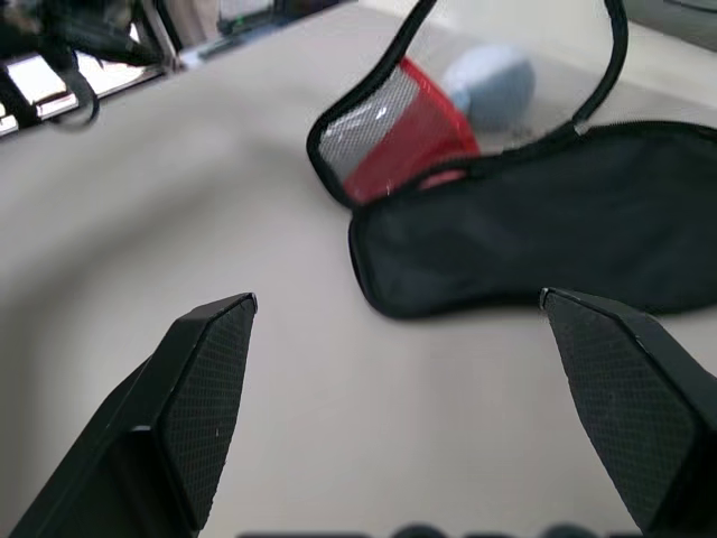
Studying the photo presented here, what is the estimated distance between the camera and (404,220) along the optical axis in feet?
0.985

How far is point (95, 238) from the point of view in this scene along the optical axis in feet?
1.116

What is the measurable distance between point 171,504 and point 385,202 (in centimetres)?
27.0

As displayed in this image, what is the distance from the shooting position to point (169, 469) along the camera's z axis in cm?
6.2

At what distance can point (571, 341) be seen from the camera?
0.305 ft

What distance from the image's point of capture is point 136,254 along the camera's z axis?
0.320 metres

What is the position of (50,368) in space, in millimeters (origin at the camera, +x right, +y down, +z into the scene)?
(-180, 59, 261)

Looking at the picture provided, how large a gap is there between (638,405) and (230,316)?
72 millimetres

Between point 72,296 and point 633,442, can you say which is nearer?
point 633,442

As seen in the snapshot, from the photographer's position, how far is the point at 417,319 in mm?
245

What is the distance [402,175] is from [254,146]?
0.475 ft

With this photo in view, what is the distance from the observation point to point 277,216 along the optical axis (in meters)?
0.325

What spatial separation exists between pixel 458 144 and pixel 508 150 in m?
0.038

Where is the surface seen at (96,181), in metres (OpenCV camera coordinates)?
(-0.232, -0.080, 0.397)

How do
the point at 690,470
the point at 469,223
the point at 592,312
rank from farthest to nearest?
the point at 469,223, the point at 592,312, the point at 690,470

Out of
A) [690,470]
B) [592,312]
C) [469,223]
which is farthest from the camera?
[469,223]

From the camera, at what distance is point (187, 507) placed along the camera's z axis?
0.217ft

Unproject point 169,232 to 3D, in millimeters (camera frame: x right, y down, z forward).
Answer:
(-138, -27, 332)

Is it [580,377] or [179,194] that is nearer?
[580,377]

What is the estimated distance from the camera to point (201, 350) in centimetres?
7.2

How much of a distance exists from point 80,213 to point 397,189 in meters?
0.263

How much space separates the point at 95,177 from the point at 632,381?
0.446m

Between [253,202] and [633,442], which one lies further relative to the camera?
[253,202]
